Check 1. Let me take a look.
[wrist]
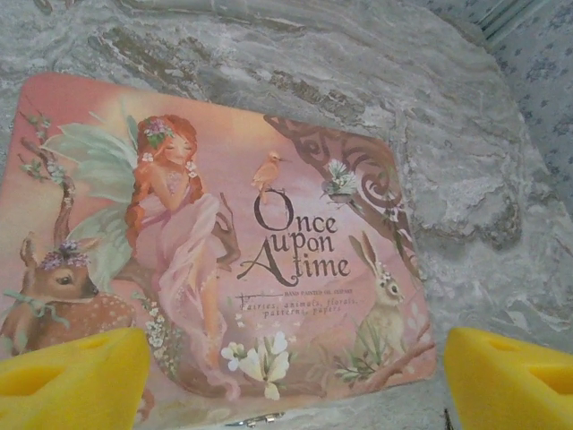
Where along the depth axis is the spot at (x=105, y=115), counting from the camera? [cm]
approx. 18.7 cm
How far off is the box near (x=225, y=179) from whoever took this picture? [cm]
approx. 20.6 cm
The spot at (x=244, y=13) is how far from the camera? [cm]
approx. 38.7 cm
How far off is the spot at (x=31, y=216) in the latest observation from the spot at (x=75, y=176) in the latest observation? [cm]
approx. 2.7 cm
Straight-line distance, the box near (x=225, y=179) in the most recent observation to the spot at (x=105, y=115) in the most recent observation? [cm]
approx. 7.2 cm
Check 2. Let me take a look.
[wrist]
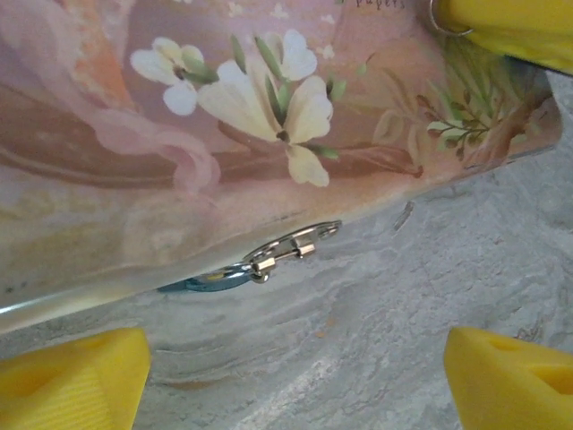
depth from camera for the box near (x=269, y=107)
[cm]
approx. 6.3 cm
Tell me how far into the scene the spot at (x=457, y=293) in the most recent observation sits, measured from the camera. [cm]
approx. 20.8 cm
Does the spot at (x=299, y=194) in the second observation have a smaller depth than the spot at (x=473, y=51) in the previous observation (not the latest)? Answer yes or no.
yes
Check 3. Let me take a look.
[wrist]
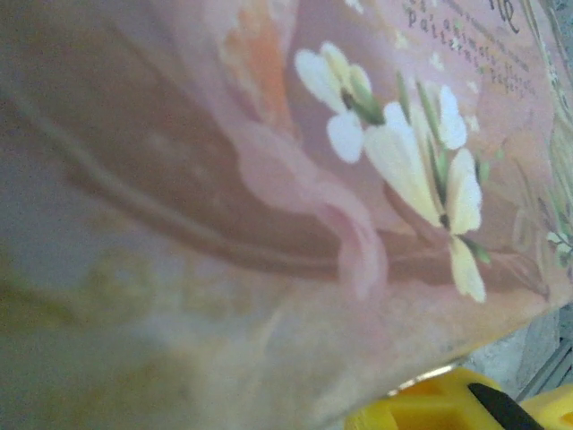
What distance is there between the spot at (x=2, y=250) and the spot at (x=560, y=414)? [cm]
approx. 14.8 cm
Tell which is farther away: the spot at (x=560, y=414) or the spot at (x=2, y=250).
the spot at (x=560, y=414)
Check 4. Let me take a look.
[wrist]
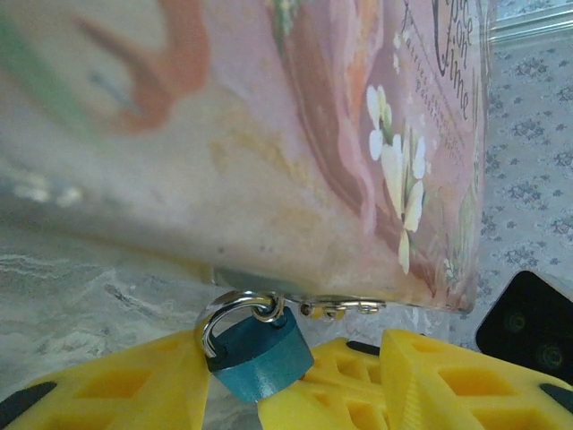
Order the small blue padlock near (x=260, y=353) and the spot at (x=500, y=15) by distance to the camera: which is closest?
the small blue padlock near (x=260, y=353)
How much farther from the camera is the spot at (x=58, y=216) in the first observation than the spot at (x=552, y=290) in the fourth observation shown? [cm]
3.3 cm
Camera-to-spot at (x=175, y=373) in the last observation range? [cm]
approx. 6.7 cm
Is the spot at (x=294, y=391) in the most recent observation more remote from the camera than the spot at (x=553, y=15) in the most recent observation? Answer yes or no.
no
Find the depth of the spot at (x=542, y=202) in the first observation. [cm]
approx. 52.9 cm
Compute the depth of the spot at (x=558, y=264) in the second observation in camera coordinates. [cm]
approx. 27.5 cm
